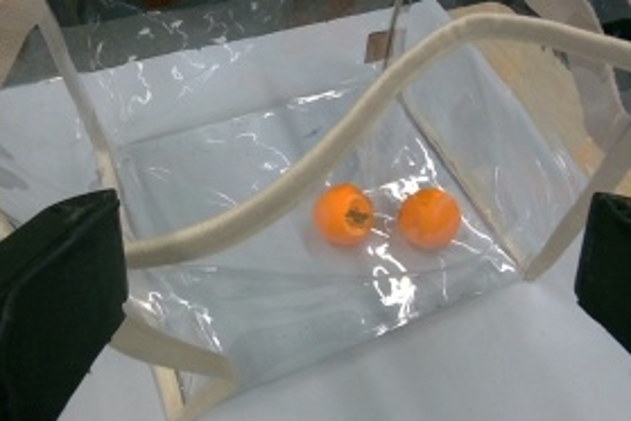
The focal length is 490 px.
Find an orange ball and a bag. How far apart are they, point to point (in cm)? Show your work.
Orange ball: at (428, 218), depth ≈ 31.4 cm
Bag: at (218, 62), depth ≈ 41.9 cm
Offset across the image ≈ 19.8 cm
Depth offset = 41.9 - 31.4 = 10.5 cm
Straight-line distance = √(offset across the image² + depth offset²) = √(19.8² + 10.5²) = 22.4 cm
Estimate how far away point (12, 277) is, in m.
0.060
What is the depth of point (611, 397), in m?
0.288
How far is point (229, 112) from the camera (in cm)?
39.4
